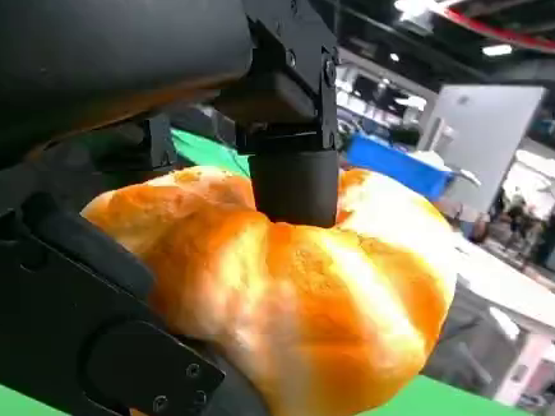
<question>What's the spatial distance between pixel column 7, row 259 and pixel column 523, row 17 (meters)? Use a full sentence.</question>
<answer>The 3D distance between pixel column 7, row 259 and pixel column 523, row 17 comes to 6.205 meters.</answer>
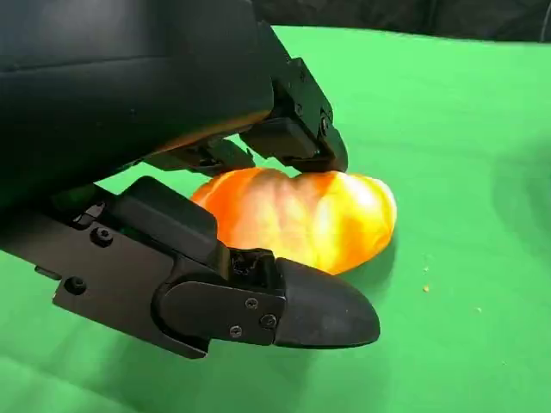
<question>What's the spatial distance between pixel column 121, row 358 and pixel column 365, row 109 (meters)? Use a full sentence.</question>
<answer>The 3D distance between pixel column 121, row 358 and pixel column 365, row 109 comes to 0.276 meters.</answer>
